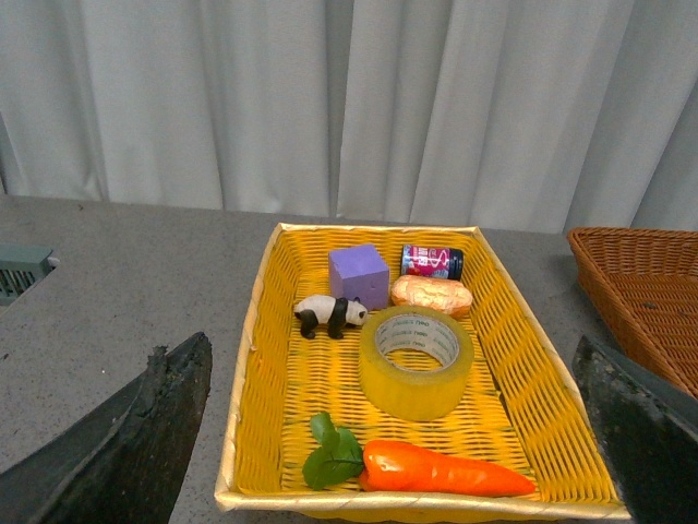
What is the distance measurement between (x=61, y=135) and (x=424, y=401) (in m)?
0.707

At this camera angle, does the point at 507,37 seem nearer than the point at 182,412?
No

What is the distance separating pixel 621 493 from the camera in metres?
0.084

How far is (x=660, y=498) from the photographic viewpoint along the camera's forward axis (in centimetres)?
7.5

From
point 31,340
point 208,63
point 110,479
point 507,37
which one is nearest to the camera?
point 110,479

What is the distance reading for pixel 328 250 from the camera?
597 millimetres

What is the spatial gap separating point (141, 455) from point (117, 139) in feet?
2.487

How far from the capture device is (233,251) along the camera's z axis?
0.647m

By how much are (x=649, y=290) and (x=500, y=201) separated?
0.828 feet

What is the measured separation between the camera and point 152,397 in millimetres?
76

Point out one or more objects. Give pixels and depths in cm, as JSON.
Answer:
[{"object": "tape", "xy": [416, 361], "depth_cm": 46.9}]

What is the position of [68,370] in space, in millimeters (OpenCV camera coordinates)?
(-288, 105, 443)

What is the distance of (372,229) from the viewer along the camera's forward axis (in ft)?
1.945

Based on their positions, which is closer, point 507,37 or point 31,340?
point 31,340

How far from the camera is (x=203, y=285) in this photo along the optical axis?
1.881 feet

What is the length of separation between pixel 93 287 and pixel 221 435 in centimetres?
30.4

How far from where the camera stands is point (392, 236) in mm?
595

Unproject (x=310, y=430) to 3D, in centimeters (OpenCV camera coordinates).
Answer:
(-3.4, 14.3, 38.5)
